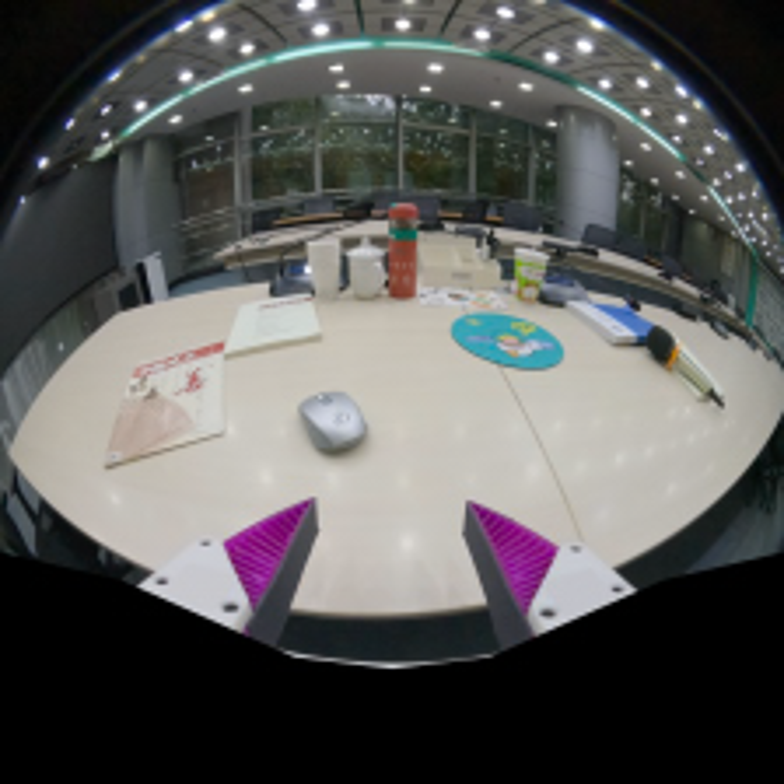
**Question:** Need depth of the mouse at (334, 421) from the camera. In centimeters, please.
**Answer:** 31.8 cm.

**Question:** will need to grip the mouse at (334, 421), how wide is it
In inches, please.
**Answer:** 2.4 in.

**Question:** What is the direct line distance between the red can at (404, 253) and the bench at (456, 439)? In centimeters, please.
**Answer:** 46.4 cm.

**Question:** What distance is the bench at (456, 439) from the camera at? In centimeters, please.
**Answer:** 33.6 cm.

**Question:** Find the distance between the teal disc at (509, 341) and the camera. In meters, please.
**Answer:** 0.526 m.

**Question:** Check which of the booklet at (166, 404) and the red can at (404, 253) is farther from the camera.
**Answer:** The red can.

